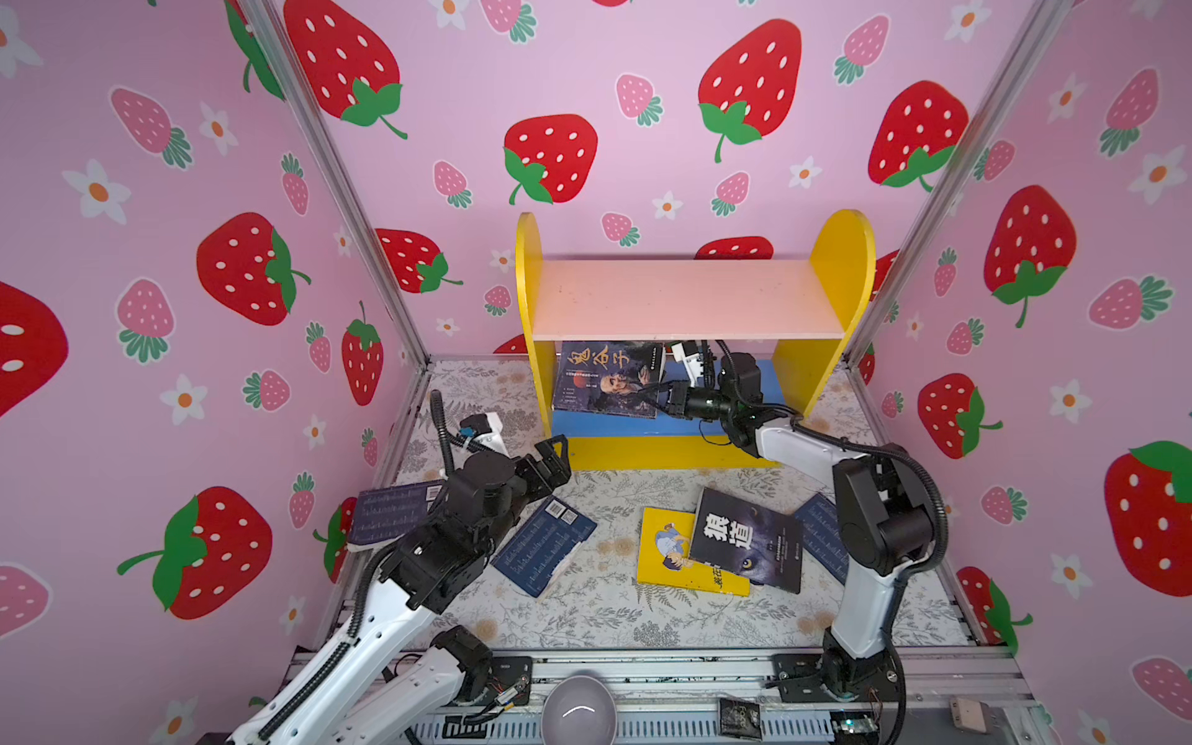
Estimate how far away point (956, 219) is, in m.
0.924
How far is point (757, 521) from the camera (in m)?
0.902
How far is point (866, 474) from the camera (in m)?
0.529
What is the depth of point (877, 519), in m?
0.519
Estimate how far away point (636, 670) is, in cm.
78.0
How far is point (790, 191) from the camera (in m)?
0.939
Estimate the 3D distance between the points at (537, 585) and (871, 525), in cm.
58.3
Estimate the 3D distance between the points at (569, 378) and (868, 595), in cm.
60.9
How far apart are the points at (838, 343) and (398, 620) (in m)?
0.704
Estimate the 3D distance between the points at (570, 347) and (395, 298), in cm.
49.6
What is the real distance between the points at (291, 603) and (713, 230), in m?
1.082
